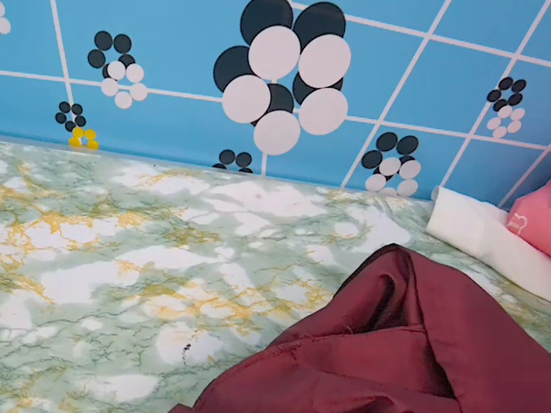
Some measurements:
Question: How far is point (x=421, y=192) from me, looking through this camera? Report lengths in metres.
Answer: Roughly 0.747 metres.

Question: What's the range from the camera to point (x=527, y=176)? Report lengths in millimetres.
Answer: Roughly 765 millimetres.

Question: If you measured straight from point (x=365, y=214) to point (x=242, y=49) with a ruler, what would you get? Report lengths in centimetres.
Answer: Roughly 22.6 centimetres.

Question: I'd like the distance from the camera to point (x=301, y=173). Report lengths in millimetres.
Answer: Roughly 693 millimetres.

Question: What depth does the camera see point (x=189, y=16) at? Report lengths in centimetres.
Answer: Roughly 55.6 centimetres.

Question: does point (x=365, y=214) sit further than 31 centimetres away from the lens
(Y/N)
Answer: Y.

